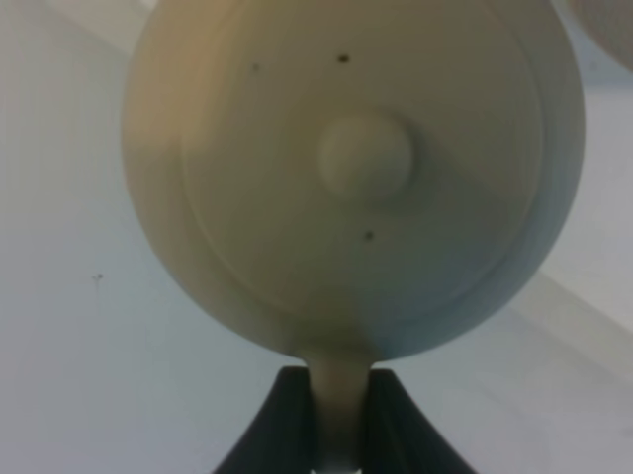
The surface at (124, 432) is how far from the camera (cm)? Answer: 34 cm
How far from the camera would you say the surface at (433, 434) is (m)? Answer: 0.10 m
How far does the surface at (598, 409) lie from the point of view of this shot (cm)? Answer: 38 cm
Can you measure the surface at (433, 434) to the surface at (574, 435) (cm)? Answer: 33 cm
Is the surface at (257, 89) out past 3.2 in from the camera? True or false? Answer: true
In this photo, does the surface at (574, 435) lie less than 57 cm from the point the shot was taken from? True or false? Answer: true
